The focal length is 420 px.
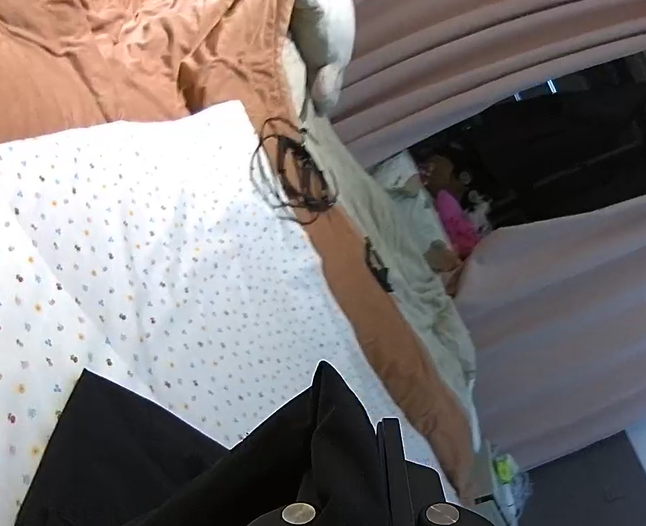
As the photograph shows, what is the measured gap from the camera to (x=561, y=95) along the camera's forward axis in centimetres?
162.6

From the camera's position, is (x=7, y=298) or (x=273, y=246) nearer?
(x=7, y=298)

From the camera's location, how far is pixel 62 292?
1.072ft

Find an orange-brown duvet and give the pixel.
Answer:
(43,31)

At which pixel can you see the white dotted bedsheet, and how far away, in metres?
(22, 270), 0.293 metres

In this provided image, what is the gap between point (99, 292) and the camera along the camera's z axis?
0.370 metres

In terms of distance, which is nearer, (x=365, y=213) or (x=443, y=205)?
(x=365, y=213)

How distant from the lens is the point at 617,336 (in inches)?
59.63

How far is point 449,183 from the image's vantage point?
193.2cm

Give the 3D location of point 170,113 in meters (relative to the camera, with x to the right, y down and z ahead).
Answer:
(-0.252, -0.250, 0.629)

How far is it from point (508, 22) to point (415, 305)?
3.609 ft

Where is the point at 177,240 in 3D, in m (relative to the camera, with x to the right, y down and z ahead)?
(-0.190, -0.033, 0.526)

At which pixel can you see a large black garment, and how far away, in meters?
(118, 503), 0.254 meters

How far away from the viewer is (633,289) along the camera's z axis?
1.451 metres

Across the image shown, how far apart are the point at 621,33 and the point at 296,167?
4.592 ft

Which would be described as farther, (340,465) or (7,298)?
(7,298)

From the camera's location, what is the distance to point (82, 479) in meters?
0.243

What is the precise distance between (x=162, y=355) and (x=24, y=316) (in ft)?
0.544

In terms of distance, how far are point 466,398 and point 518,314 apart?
0.607 meters

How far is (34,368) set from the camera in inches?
10.23
